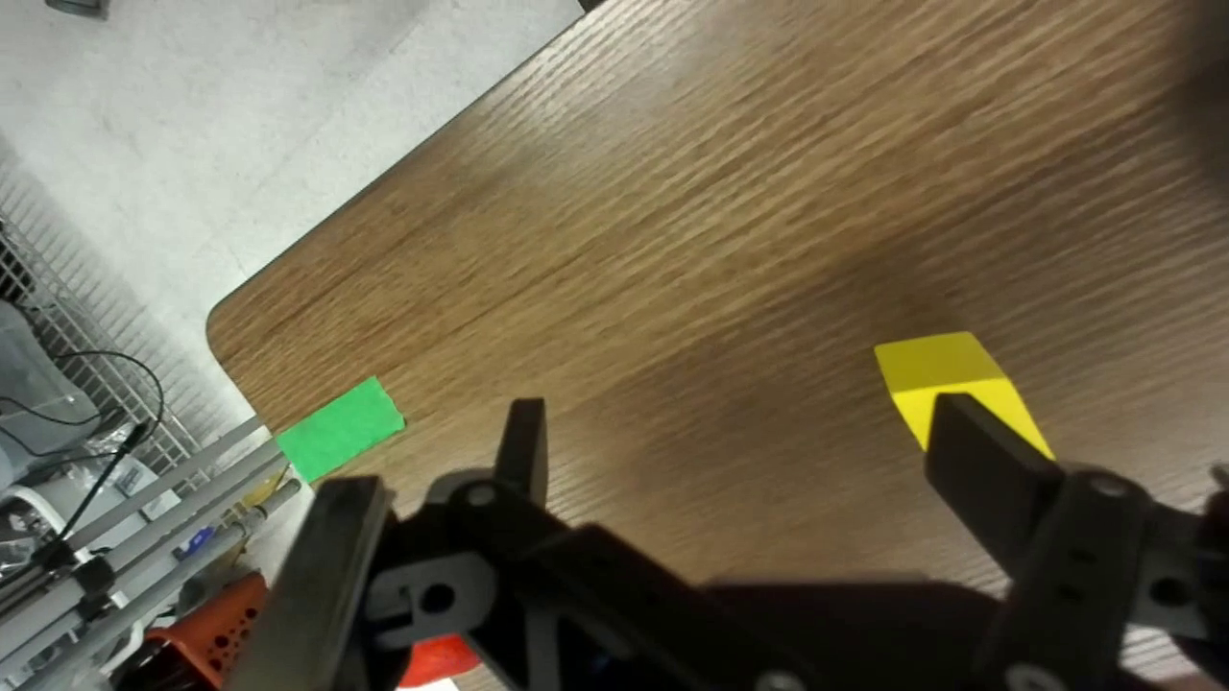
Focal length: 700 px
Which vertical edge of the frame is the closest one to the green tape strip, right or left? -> left
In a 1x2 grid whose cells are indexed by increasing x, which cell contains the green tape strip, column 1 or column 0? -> column 0
